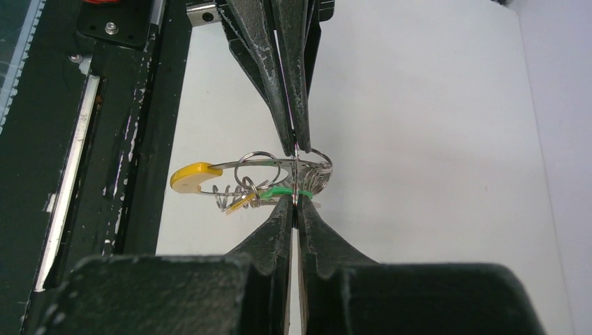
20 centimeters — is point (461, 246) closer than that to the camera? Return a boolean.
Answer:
false
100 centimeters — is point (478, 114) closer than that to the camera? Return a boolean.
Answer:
true
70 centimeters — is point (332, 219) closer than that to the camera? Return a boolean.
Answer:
true
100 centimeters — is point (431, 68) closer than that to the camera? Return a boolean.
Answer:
true
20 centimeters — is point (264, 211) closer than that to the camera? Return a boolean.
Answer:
false
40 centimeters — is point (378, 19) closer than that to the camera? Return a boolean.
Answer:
false
